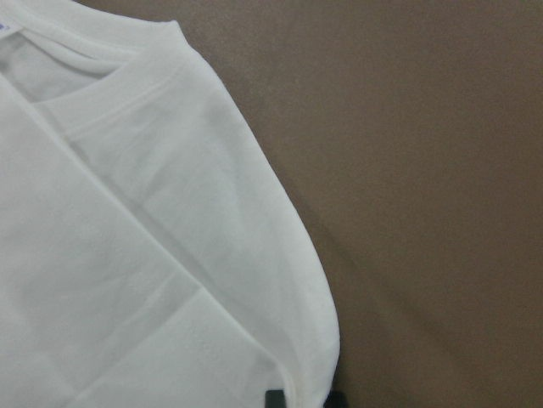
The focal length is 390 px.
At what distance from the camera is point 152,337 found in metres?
0.160

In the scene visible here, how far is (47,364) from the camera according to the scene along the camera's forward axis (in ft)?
0.525

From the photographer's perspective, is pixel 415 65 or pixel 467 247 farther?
pixel 415 65

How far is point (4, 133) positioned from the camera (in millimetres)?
189

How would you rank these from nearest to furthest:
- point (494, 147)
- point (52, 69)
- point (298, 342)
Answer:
point (298, 342)
point (494, 147)
point (52, 69)

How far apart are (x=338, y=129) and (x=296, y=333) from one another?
9.2 cm

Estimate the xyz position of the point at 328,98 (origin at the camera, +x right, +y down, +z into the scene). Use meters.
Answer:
(0.027, -0.050, 0.187)

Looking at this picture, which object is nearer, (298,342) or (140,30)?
(298,342)

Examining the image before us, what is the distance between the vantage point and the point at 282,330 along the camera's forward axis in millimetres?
156

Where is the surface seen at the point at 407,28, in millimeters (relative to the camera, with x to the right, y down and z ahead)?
(67, -86, 194)

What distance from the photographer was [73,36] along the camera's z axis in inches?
8.07

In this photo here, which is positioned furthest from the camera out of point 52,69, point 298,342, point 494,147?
point 52,69

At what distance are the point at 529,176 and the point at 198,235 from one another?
0.147 meters

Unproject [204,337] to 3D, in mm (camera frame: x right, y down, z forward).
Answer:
(-27, 54, 158)

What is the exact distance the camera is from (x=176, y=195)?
0.574 ft

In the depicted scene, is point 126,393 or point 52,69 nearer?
point 126,393

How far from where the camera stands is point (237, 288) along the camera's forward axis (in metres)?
0.163

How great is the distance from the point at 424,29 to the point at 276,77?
7.7 cm

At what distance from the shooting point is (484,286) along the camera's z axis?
0.160m

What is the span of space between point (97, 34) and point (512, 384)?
0.247 meters

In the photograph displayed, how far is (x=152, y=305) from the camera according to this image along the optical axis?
6.41 inches

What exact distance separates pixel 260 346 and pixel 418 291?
6.8 centimetres

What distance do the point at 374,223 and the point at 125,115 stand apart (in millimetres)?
125
